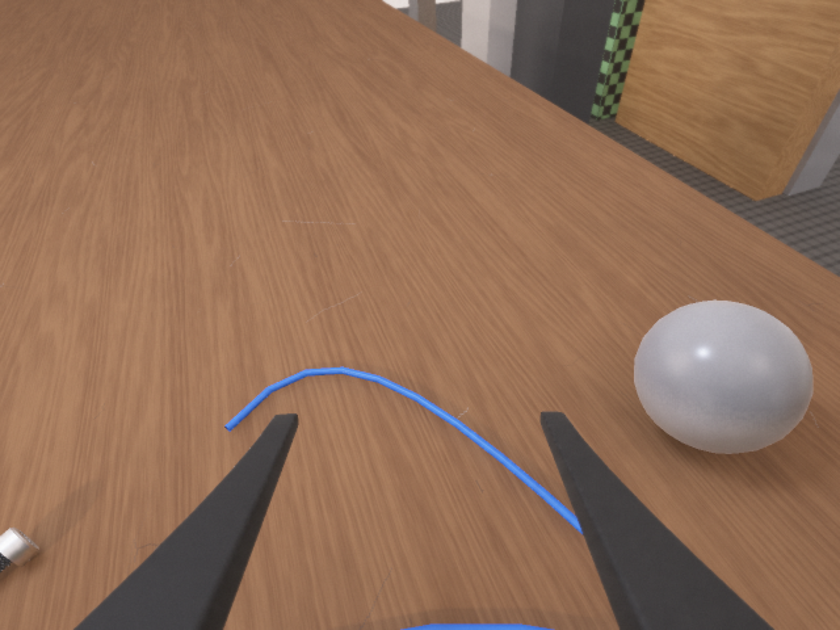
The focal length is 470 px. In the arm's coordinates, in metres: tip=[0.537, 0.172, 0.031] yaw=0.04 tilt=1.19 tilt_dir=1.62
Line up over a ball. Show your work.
Ball: at (723, 377)
Spot straight below the gripper: (426, 538)
Error right in the image ≈ 0.117 m
Error up in the image ≈ 0.035 m
Image right, in the arm's axes = (cos(yaw), sin(yaw)) = (cos(0.04), sin(0.04)) = (0.999, 0.040)
Image up, in the arm's axes = (-sin(yaw), cos(yaw)) = (-0.040, 0.999)
Move = error right * image right + error up * image up = 0.117 * (0.999, 0.040) + 0.035 * (-0.040, 0.999) = (0.115, 0.040) m
New position = tip + move = (0.537, 0.172) + (0.115, 0.040) = (0.652, 0.212) m
Distance to move = sqrt(0.115^2 + 0.040^2) = 0.122 m
Lined up already (within 0.02 m)? 0.122 >= 0.02, so no
